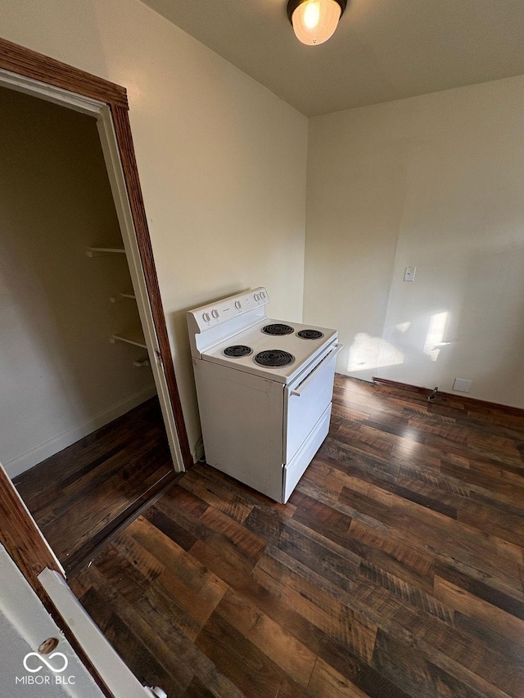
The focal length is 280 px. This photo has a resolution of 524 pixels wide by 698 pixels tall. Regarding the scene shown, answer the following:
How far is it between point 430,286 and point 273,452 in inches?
76.2

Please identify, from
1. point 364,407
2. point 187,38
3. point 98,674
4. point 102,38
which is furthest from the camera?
point 364,407

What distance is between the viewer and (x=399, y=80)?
1748 mm

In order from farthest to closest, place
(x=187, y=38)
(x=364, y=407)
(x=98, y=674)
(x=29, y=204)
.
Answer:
1. (x=364, y=407)
2. (x=29, y=204)
3. (x=187, y=38)
4. (x=98, y=674)

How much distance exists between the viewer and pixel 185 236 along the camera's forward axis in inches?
60.7

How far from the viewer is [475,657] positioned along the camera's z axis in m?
1.07

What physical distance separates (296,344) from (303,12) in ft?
4.70

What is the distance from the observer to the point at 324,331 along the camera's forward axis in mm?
1848

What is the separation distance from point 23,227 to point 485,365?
11.5 feet

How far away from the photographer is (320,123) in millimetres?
2326

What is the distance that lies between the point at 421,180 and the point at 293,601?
2802 millimetres

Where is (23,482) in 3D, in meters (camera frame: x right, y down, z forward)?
(-1.56, 0.87, 1.82)

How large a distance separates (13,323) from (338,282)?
2576mm

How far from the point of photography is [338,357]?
3.06m

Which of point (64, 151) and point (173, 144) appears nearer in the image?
point (173, 144)

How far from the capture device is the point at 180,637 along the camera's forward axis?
1.13 metres

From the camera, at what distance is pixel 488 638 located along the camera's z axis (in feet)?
3.67

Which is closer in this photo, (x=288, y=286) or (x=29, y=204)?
(x=29, y=204)

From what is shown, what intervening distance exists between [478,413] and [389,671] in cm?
202

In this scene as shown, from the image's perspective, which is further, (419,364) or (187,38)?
(419,364)

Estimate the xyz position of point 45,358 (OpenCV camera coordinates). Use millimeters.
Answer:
(-1500, 68, 1924)

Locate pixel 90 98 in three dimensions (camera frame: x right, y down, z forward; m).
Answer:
(-0.65, -0.96, 1.06)

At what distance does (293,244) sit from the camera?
260cm
